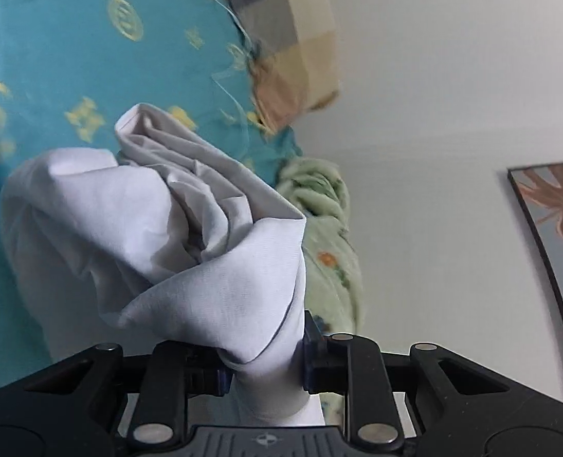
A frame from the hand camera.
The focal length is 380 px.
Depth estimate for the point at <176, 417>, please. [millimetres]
64 mm
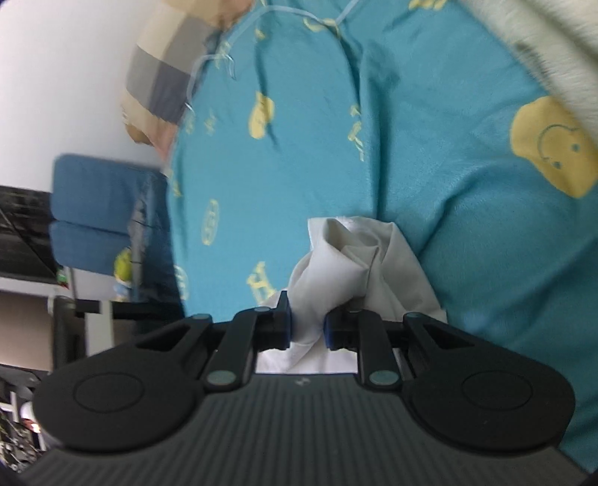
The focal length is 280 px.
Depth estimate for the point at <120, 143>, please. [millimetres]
1013 mm
